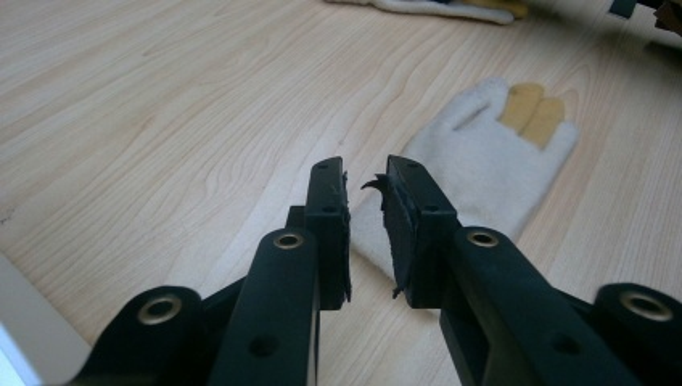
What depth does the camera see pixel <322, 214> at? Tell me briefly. The depth is 8.2 centimeters.
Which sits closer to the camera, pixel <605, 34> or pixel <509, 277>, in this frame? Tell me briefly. Pixel <509, 277> is the nearer one.
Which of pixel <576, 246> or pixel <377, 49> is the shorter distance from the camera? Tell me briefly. pixel <576, 246>
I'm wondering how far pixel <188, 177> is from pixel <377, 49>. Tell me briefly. Approximately 19.1 centimeters.
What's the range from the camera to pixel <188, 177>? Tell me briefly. 22.5 centimeters.
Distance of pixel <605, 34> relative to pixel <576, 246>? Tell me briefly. About 24.7 centimeters, straight-line.
